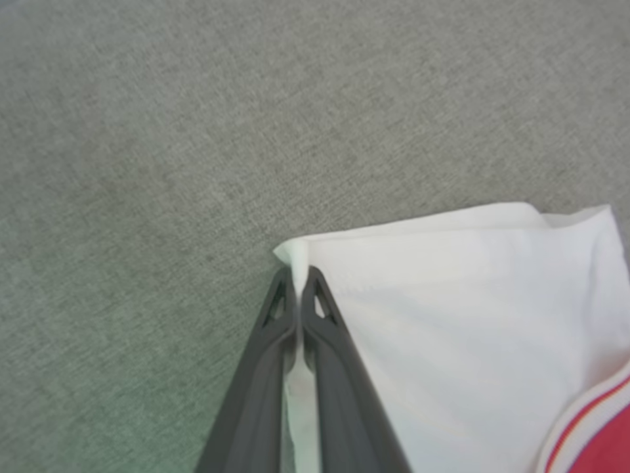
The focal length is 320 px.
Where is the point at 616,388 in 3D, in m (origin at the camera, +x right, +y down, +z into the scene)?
(0.103, 0.052, 0.108)

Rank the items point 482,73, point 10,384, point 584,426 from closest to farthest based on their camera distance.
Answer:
point 10,384 → point 584,426 → point 482,73

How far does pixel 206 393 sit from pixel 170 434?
0.048 feet

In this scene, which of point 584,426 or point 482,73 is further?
point 482,73

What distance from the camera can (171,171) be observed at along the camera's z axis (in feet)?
0.309

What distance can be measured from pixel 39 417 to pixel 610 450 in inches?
7.03

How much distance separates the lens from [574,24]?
141 millimetres

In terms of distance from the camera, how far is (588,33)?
14.2cm

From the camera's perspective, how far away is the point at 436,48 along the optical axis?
123 mm

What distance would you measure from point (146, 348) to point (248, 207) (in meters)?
0.050

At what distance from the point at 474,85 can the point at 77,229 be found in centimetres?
14.3

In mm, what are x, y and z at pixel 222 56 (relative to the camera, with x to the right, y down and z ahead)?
(-30, -59, 104)

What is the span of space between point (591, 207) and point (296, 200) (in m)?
0.116

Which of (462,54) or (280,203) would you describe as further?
(462,54)

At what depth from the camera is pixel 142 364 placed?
84mm

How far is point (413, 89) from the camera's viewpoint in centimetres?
11.7

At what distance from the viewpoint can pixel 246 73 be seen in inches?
4.13

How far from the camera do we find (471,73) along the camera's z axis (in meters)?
0.124

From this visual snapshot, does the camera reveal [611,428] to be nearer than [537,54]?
Yes

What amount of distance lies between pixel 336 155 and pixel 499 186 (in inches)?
2.38

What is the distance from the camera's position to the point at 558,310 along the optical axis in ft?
0.369

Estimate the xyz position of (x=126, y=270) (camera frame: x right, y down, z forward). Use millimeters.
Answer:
(-54, 10, 87)

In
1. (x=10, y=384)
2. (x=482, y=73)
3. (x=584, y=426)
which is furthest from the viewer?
(x=482, y=73)
